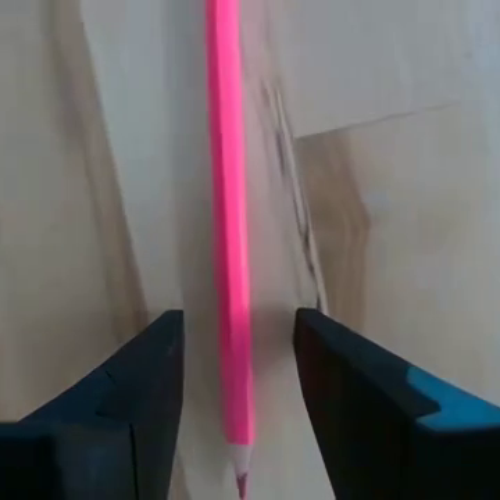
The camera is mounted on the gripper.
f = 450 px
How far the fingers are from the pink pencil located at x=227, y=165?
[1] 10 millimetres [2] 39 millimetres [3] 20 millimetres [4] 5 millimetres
[2]
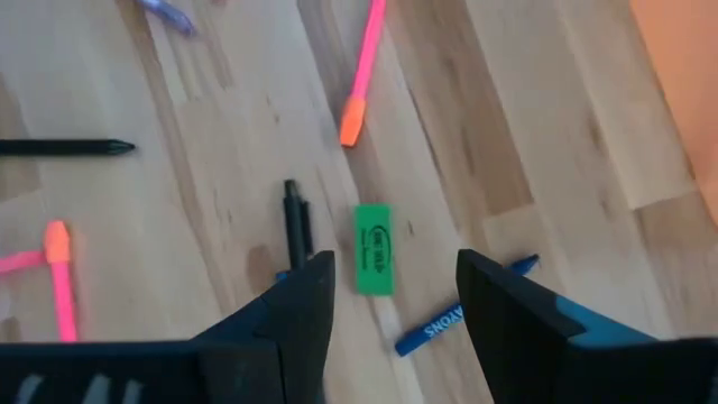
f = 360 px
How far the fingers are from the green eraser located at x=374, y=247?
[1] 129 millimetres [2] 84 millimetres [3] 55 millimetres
[2]
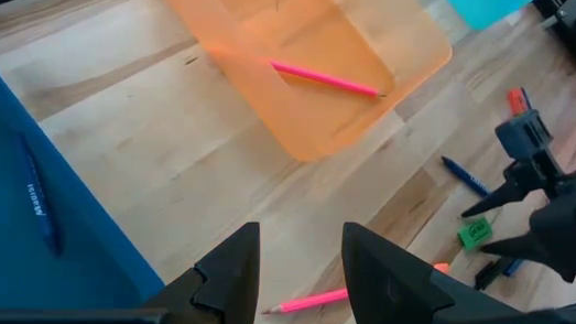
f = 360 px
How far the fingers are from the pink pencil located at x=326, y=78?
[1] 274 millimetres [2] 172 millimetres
[1]
